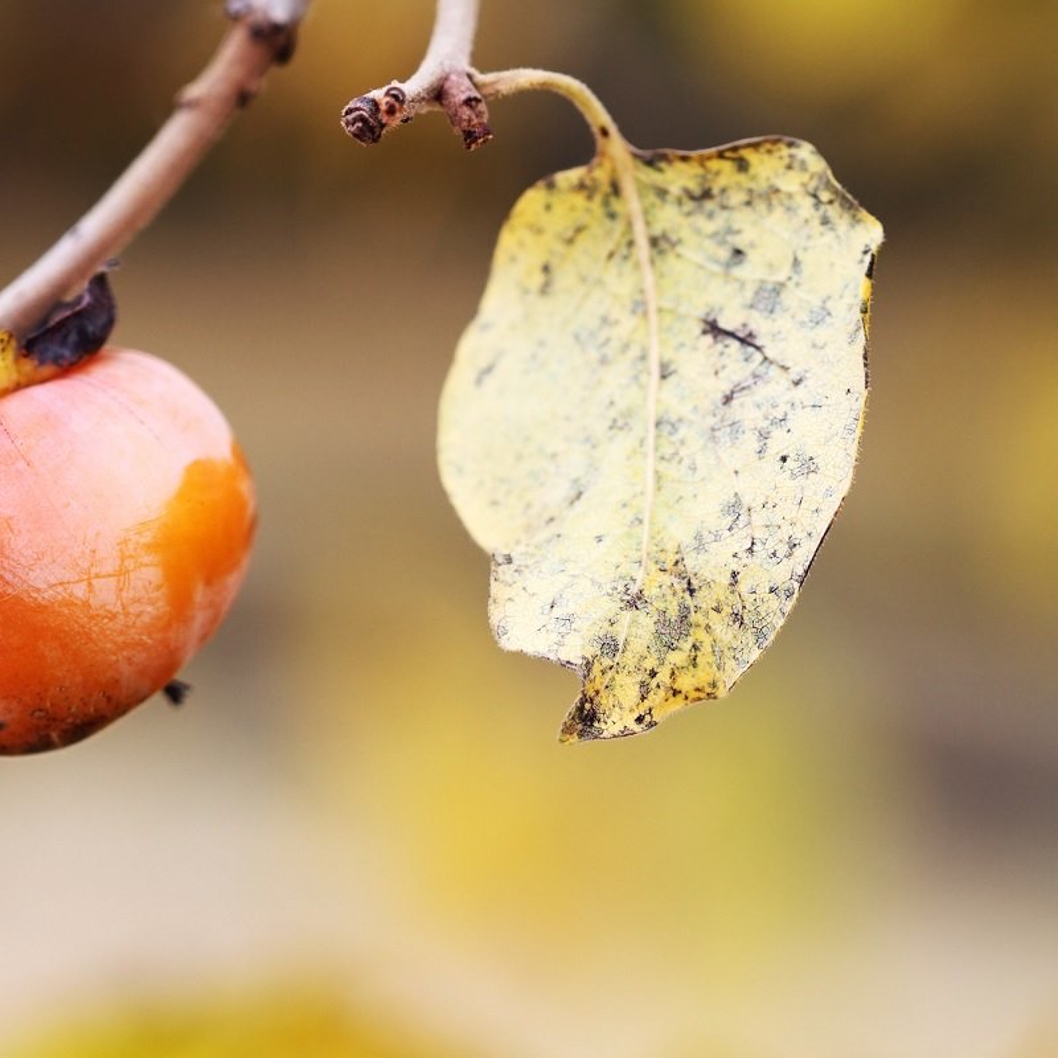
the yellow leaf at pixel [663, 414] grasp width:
4.9cm.
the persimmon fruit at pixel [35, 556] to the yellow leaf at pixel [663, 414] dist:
7.6cm.
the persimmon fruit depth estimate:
25.6cm.
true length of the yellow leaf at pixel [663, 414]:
7.2cm.
